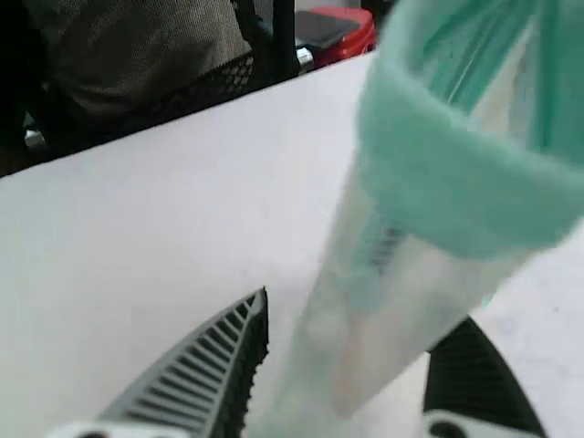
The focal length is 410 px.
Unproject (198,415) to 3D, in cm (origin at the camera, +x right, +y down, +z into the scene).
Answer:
(-1.9, 4.0, 8.5)

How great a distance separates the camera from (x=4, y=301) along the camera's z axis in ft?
1.029

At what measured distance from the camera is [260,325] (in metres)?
0.118

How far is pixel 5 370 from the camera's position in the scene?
27.6cm

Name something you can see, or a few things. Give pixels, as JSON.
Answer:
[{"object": "black mesh chair", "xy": [196, 81]}, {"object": "red box", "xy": [359, 40]}]

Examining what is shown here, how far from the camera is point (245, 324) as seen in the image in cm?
11.1

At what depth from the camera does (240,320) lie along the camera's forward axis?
4.41 inches

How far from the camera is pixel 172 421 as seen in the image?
0.082m

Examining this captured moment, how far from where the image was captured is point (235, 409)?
9.4 centimetres

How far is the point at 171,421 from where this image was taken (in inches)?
3.23
